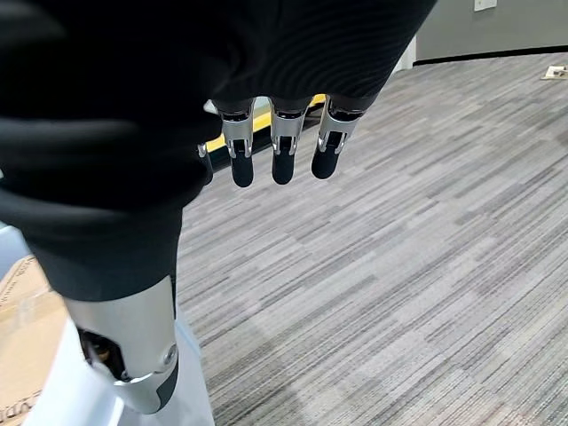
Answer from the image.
In this image, the depth of point [489, 270] is roughly 23.5 inches.
Between point [232, 281] and point [562, 325], the greater distance from the camera belongs to point [232, 281].
Point [337, 269] sits 28.6 inches from the camera.
The camera sees point [307, 319] at a depth of 24.7 inches.
